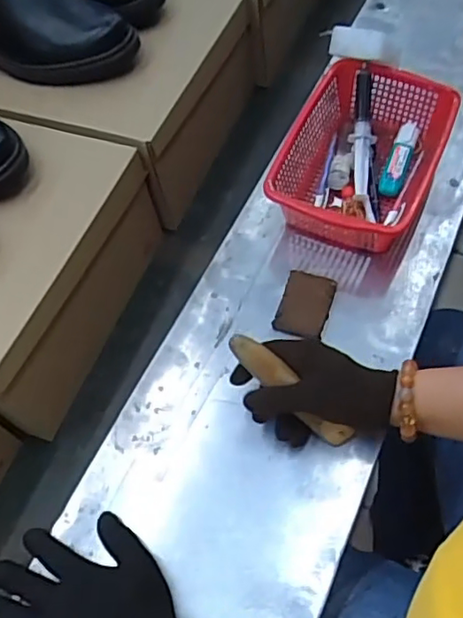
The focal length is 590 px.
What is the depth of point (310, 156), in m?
0.60
